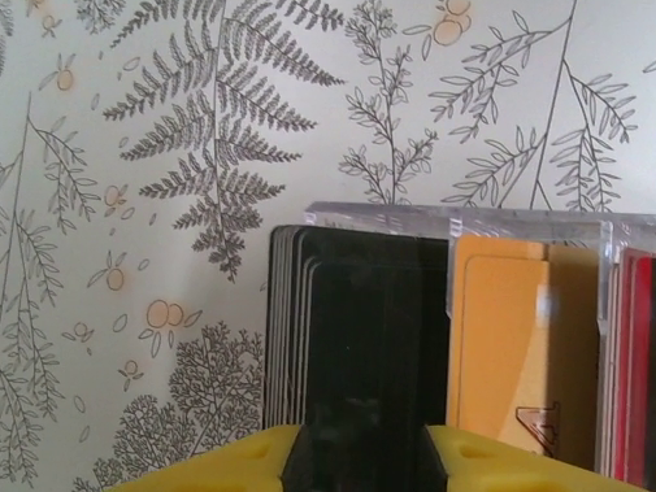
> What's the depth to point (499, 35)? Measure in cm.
Somewhere near 16.8 centimetres.
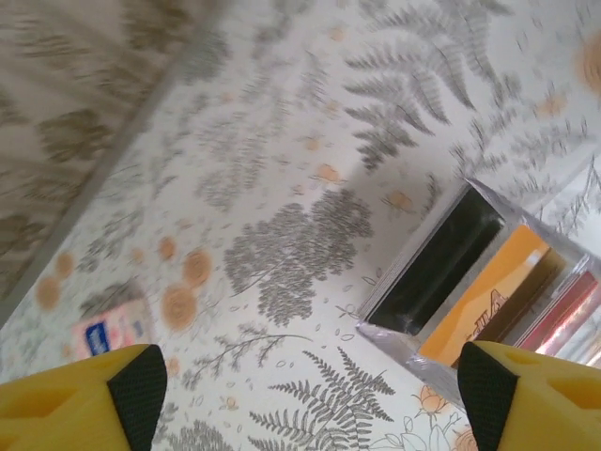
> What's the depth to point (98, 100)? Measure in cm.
Somewhere near 34.8 centimetres.
